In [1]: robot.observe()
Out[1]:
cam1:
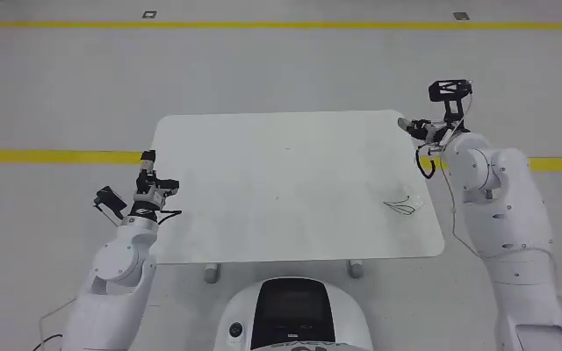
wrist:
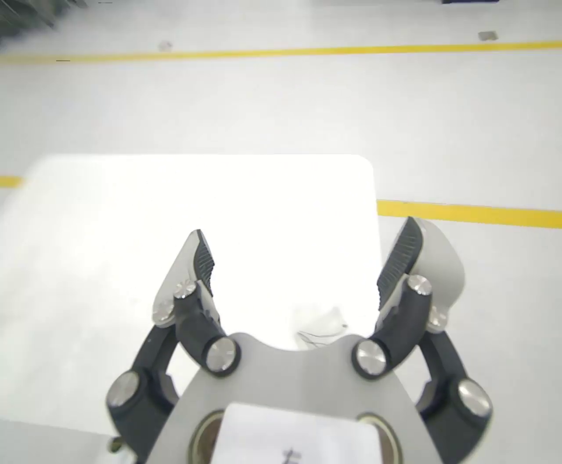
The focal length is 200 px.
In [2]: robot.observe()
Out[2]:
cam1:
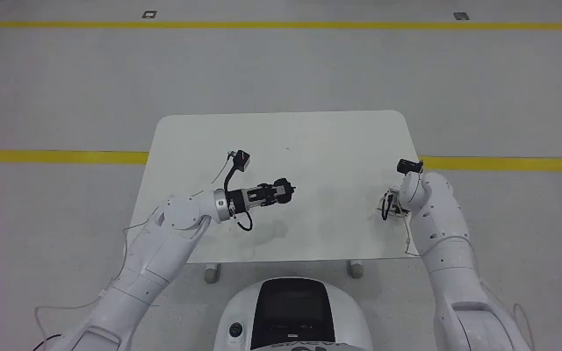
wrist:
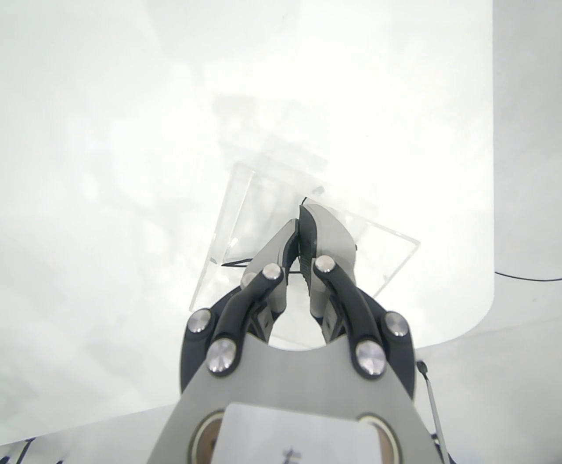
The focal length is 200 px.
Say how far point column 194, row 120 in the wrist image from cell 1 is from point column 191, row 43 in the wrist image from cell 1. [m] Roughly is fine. about 1.1 metres
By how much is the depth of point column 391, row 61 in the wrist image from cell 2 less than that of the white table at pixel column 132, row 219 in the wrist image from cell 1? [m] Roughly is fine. 0.4 metres
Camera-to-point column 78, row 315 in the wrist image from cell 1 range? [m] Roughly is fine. about 0.4 metres
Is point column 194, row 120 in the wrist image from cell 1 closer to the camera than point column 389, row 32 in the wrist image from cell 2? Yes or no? no
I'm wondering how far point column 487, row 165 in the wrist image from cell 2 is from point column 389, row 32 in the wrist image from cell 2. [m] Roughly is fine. about 0.1 metres
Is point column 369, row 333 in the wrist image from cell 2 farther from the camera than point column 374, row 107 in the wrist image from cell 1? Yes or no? no
